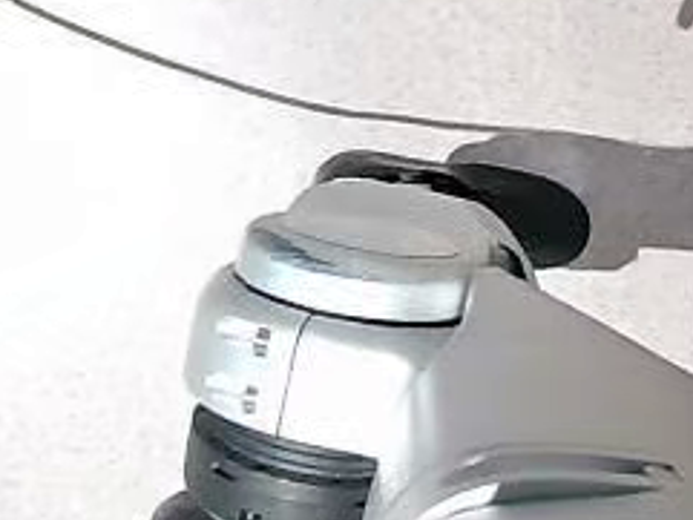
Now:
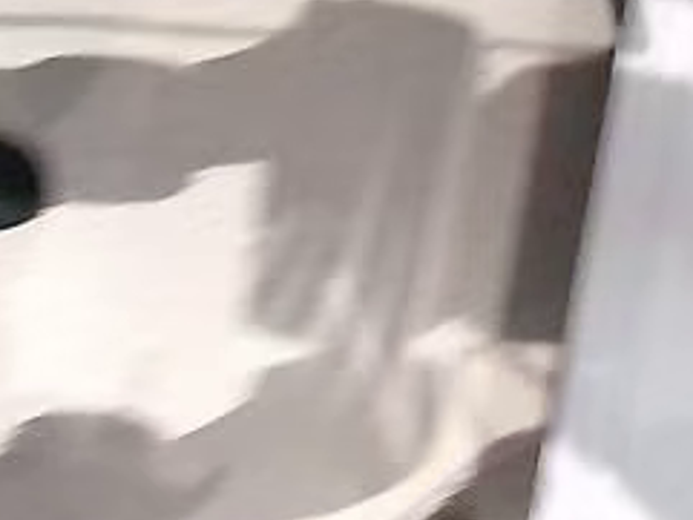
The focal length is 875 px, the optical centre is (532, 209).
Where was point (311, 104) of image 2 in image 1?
out of view
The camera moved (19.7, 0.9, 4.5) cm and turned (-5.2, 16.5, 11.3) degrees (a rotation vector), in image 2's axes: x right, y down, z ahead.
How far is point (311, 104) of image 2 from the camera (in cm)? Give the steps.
Same point in image 1: out of view, so can't triangulate
Estimated depth ≈ 70.3 cm
